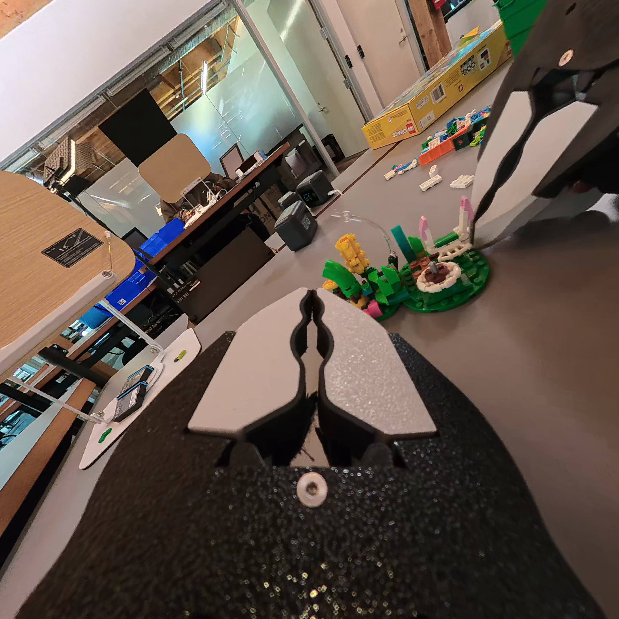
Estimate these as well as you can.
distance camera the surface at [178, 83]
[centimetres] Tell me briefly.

The depth is 315 centimeters.

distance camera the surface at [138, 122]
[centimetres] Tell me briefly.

The depth is 130 centimeters.

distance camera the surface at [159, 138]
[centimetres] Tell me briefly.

The depth is 137 centimeters.

